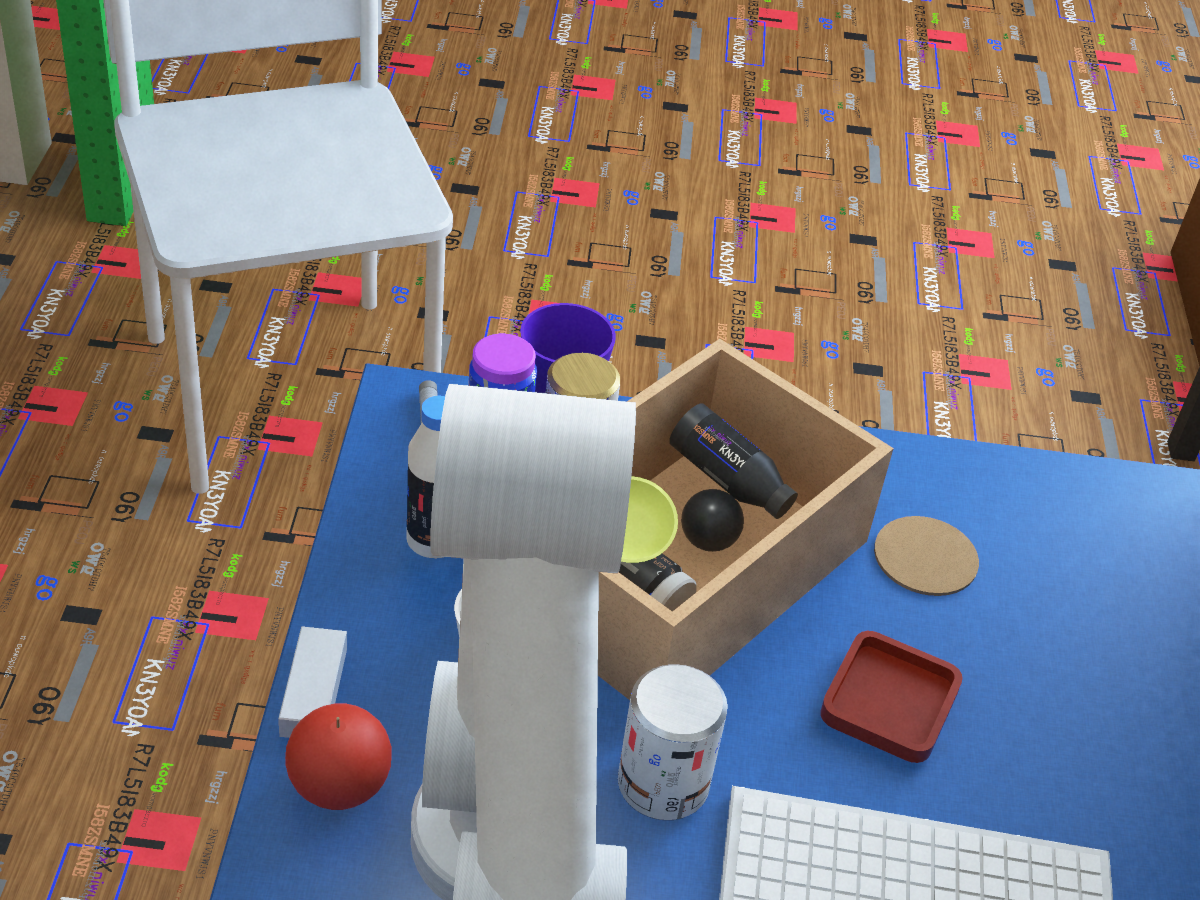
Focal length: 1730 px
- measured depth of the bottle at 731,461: 5.1 ft
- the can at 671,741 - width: 0.2 ft
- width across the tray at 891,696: 0.3 ft
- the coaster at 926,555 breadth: 0.3 ft
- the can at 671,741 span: 0.4 ft
